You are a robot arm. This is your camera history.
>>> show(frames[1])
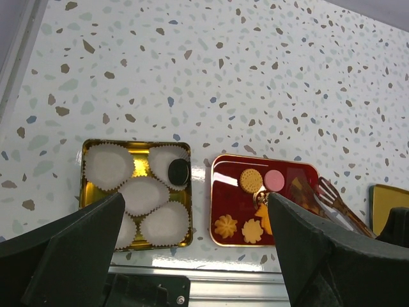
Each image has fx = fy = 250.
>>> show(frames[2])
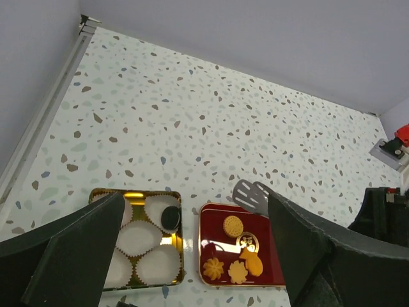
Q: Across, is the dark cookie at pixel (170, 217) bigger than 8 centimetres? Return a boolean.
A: false
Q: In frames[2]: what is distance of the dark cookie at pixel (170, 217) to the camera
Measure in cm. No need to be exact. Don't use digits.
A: forty-nine centimetres
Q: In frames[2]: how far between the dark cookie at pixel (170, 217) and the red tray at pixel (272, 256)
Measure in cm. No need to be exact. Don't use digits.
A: twenty-five centimetres
